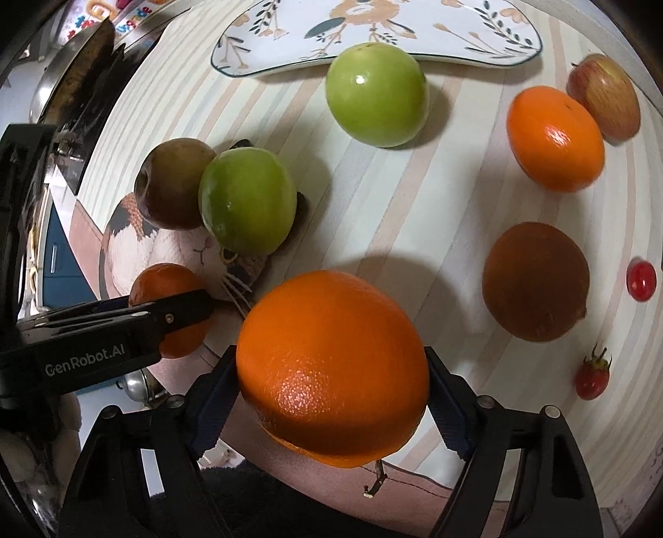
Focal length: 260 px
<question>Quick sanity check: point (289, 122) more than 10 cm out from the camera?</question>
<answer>yep</answer>
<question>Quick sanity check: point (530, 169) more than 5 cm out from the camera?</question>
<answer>yep</answer>
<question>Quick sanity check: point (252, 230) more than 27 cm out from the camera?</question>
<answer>nope</answer>
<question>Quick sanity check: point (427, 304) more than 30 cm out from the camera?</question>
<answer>nope</answer>
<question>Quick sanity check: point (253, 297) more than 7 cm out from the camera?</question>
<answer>yep</answer>
